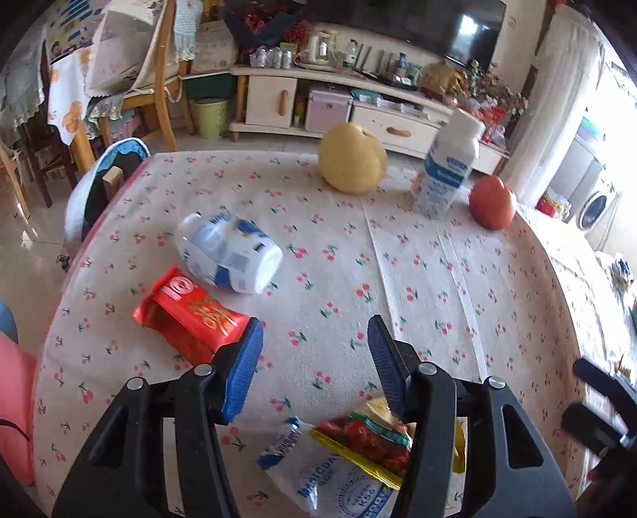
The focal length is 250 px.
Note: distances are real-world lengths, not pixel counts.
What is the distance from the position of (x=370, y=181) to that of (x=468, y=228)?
15.4 cm

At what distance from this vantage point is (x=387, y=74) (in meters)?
1.04

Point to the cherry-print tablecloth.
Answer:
(438, 287)

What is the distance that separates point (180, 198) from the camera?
234 millimetres

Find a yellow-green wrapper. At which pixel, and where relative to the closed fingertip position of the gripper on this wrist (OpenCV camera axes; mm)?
[370, 438], offset (25, 43, -47)

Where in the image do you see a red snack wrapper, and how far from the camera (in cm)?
(187,313), 13.5 cm

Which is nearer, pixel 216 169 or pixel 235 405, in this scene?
pixel 235 405

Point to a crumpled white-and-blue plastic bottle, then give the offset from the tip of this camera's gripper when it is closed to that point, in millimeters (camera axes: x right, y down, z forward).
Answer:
(227, 253), offset (-59, -39, 29)

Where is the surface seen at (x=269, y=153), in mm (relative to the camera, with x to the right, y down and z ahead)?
(-64, -149, 314)

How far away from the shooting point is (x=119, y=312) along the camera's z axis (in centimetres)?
14.5

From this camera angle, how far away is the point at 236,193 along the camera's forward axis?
250 millimetres

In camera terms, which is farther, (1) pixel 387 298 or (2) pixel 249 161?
(2) pixel 249 161

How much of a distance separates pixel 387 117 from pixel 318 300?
1275 mm

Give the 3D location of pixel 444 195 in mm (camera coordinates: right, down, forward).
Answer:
(152, -77, 251)

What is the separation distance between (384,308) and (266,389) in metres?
0.11

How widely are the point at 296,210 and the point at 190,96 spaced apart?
1.37m

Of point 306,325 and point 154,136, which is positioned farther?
point 154,136

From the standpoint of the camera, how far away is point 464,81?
1027 mm

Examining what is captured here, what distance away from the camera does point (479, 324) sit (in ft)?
0.62

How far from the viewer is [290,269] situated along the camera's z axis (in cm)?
19.8

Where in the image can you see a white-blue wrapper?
[330, 482]

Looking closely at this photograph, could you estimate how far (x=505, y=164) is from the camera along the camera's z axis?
124.7 centimetres

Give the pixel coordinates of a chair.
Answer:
[107, 179]
